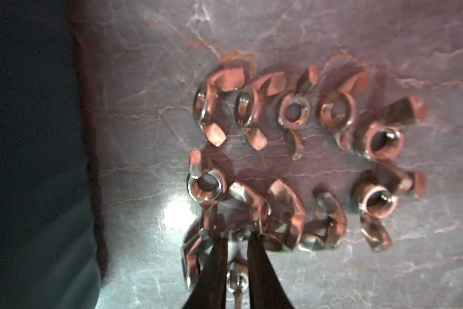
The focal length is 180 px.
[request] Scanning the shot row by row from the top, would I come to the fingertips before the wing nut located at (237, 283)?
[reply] yes
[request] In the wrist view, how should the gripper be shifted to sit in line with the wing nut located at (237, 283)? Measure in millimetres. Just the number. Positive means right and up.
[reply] 1, -25
